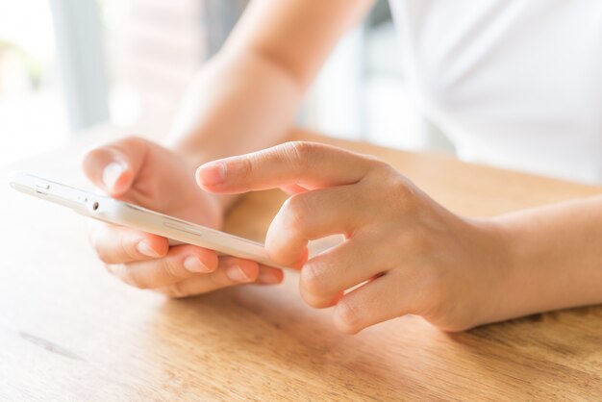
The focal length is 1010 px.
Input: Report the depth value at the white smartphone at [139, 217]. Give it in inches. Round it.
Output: It's 18 inches away.
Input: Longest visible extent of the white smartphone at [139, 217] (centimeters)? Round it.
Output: It's 13 centimeters long.
